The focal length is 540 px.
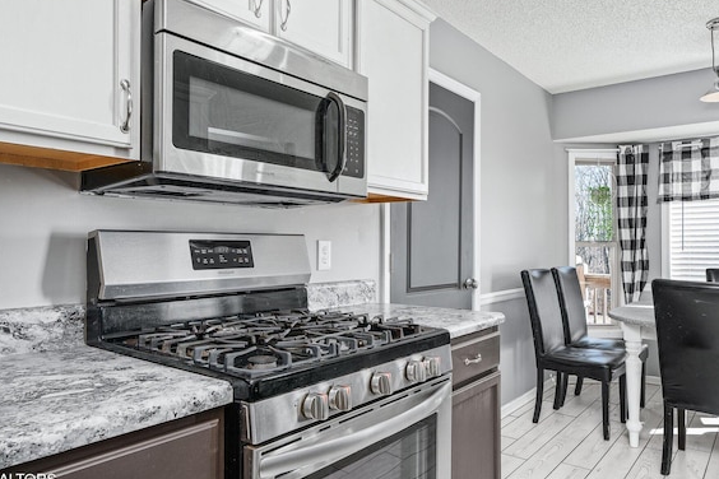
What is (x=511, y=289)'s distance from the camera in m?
3.80

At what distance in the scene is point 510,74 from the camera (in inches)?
153

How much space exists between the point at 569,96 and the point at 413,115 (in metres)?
2.98

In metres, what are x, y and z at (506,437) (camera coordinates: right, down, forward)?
(0.88, 1.19, 3.25)

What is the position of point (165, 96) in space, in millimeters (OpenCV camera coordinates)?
(-443, -327, 1210)

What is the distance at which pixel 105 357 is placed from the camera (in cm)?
124

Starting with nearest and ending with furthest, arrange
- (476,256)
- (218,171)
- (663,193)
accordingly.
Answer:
(218,171), (476,256), (663,193)

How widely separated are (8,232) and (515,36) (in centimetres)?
303

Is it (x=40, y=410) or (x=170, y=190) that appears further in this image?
(x=170, y=190)

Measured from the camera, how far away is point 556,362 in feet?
11.0

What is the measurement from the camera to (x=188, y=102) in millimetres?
1267

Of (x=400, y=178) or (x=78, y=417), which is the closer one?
(x=78, y=417)

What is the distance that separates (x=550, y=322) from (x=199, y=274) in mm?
2642

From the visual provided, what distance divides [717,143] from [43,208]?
462cm

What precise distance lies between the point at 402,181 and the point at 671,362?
172 centimetres

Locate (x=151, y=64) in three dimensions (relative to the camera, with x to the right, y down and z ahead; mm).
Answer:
(-482, -405, 1226)

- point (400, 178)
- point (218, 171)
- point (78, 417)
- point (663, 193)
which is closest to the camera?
point (78, 417)

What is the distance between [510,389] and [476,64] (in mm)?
2199

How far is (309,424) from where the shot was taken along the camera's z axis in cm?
114

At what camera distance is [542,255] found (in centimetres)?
441

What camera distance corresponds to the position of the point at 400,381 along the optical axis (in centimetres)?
143

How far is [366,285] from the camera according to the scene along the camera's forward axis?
7.72 feet

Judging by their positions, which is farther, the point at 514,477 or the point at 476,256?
the point at 476,256
